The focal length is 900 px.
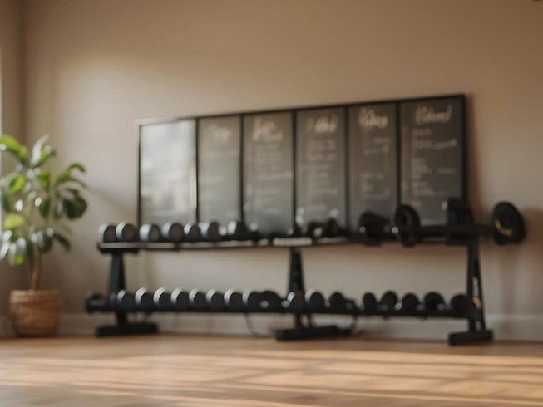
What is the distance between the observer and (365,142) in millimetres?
6315

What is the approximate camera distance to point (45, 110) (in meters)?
7.48

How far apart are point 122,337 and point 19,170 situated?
159cm

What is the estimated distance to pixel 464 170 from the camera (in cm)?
603

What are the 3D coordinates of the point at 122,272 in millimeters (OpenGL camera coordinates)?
(-1133, -521, -6800)

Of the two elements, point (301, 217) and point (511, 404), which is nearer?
point (511, 404)

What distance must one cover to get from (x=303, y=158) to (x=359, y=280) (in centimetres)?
96

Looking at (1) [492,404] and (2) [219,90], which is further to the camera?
(2) [219,90]

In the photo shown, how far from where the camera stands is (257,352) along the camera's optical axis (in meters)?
5.20

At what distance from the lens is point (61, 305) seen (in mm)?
7222

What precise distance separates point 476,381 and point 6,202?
4173 millimetres

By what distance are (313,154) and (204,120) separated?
931 millimetres

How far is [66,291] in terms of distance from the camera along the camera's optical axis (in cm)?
735

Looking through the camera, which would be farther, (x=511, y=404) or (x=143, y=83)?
(x=143, y=83)

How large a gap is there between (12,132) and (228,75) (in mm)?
1943

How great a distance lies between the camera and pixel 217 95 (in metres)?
6.86

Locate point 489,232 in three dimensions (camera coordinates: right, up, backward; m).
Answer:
(1.33, -0.18, -5.60)

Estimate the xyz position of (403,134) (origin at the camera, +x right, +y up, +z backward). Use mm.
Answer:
(892, 461, -6215)

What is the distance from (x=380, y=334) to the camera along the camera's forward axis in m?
6.30

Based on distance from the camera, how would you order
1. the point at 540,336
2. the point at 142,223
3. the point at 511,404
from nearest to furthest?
1. the point at 511,404
2. the point at 540,336
3. the point at 142,223

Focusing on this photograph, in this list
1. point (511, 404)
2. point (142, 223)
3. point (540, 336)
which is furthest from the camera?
point (142, 223)

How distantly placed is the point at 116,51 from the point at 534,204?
3.45 meters

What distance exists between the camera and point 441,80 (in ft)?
20.3
